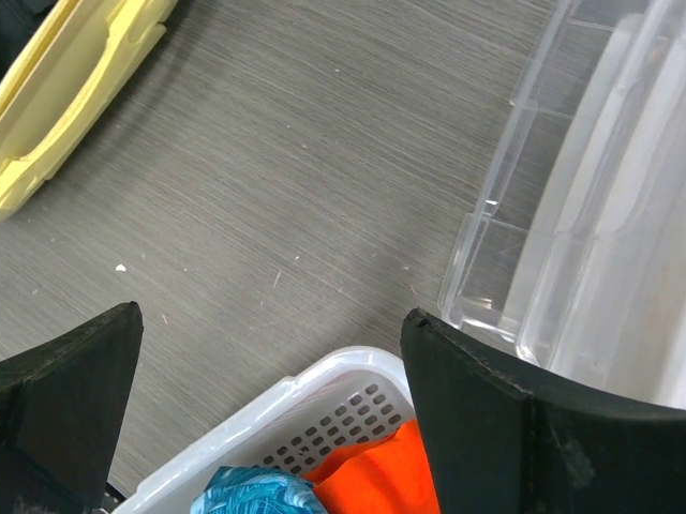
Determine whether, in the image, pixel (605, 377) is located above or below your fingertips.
below
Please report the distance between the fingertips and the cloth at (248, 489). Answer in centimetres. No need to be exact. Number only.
20
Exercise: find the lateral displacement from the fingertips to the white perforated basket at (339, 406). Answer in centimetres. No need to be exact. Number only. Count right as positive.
+5
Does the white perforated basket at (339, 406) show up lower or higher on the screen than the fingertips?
lower
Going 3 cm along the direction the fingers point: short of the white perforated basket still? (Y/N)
Y
